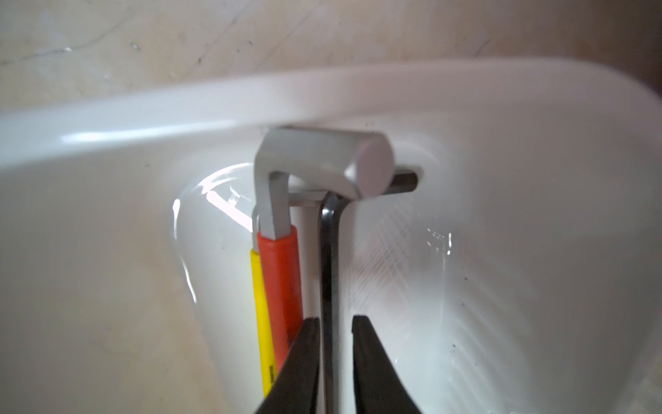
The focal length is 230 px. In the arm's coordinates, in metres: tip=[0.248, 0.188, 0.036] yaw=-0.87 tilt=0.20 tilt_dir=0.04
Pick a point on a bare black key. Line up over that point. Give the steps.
Bare black key: at (330, 258)
Spot straight below the gripper: (327, 307)
Gap right in the image ≈ 0.002 m
Gap up in the image ≈ 0.024 m
Image right, in the arm's axes = (cos(yaw), sin(yaw)) = (cos(-0.87), sin(-0.87)) = (0.645, -0.764)
Image up, in the arm's axes = (-sin(yaw), cos(yaw)) = (0.764, 0.645)
Move = gap right × image right + gap up × image up = 0.002 × (0.645, -0.764) + 0.024 × (0.764, 0.645) = (0.020, 0.014) m
Target = tip + move = (0.248, 0.188) + (0.020, 0.014) = (0.268, 0.202) m
Distance to move = √(0.020² + 0.014²) = 0.024 m
Lined up already (within 0.02 m)? 0.024 ≥ 0.02, so no
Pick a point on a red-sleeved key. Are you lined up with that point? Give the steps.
Red-sleeved key: at (281, 272)
Spot straight below the gripper: (327, 307)
Gap right in the image ≈ -0.018 m
Gap up in the image ≈ 0.035 m
Image right, in the arm's axes = (cos(yaw), sin(yaw)) = (cos(-0.87), sin(-0.87)) = (0.645, -0.764)
Image up, in the arm's axes = (-sin(yaw), cos(yaw)) = (0.764, 0.645)
Move = gap right × image right + gap up × image up = -0.018 × (0.645, -0.764) + 0.035 × (0.764, 0.645) = (0.015, 0.036) m
Target = tip + move = (0.248, 0.188) + (0.015, 0.036) = (0.263, 0.224) m
Distance to move = √(0.015² + 0.036²) = 0.039 m
Lined up (within 0.02 m)? 0.039 ≥ 0.02, so no
